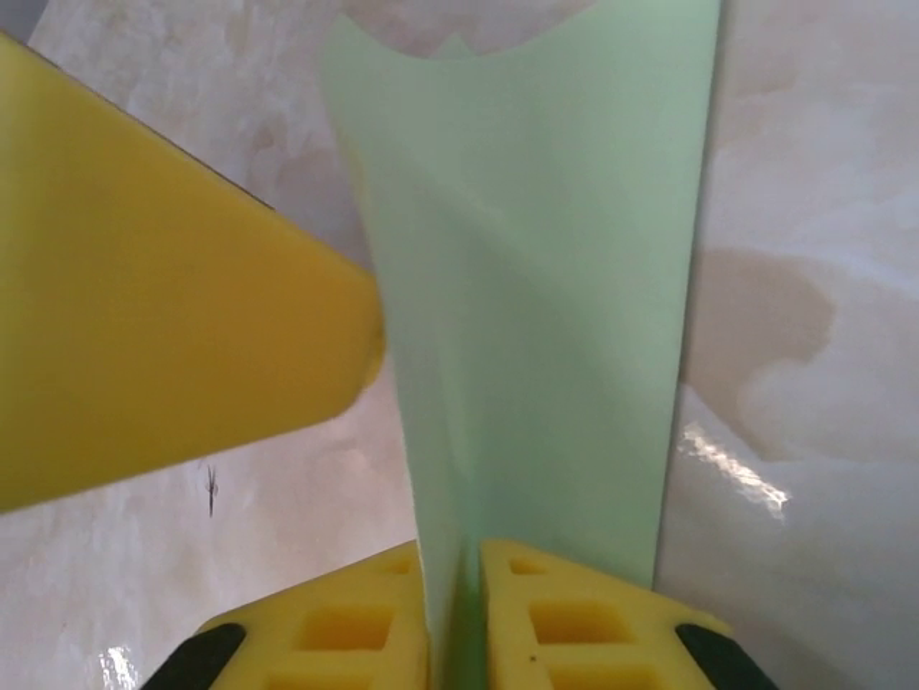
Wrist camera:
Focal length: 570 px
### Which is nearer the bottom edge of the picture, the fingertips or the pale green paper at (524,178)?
the fingertips

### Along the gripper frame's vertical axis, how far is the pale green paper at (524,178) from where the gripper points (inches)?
2.2 up

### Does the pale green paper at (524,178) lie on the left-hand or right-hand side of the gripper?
right

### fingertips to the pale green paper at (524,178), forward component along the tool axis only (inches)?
1.7

